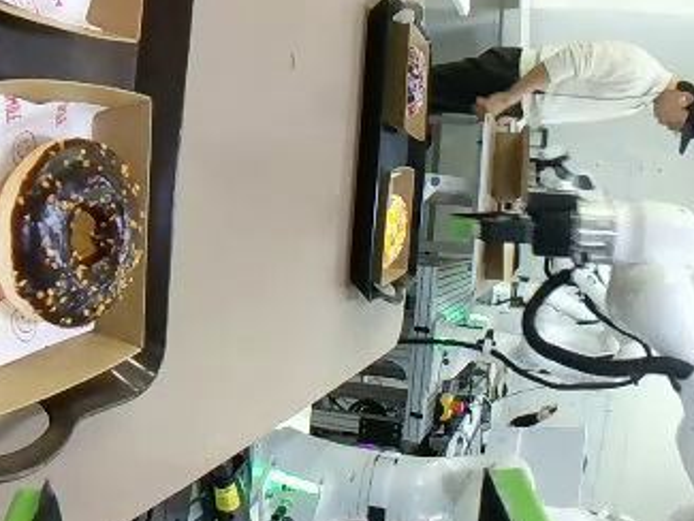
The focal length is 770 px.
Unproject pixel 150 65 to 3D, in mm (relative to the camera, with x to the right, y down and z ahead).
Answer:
(-118, -118, 447)

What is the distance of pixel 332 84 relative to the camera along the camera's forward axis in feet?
2.63

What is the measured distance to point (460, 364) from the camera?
9.067 ft

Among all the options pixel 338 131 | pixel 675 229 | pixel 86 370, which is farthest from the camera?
pixel 675 229

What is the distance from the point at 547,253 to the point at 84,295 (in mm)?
756

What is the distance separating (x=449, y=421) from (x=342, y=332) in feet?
6.60

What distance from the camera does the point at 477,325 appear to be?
9.761ft

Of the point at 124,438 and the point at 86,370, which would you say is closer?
the point at 86,370

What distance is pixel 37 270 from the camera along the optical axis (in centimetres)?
33.0

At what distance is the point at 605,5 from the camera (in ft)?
13.00

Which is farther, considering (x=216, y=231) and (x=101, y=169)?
(x=216, y=231)

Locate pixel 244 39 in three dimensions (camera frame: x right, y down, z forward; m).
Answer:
(-0.080, -0.175, 0.592)

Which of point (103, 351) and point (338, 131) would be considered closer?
point (103, 351)

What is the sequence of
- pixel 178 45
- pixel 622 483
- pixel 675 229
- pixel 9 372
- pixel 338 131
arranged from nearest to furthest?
pixel 9 372, pixel 178 45, pixel 338 131, pixel 675 229, pixel 622 483

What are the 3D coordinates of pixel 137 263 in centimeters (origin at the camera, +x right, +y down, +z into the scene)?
(-11.4, 0.2, 41.1)

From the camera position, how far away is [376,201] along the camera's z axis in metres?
0.92

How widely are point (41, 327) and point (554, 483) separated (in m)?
2.34

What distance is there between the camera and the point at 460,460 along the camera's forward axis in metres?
1.15

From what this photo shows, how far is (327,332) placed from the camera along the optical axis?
0.87 m

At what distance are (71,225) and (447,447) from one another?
265.4 centimetres

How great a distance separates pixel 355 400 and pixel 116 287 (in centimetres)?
240.6

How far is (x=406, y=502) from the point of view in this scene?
107.4 centimetres

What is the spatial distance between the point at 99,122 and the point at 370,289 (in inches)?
22.52
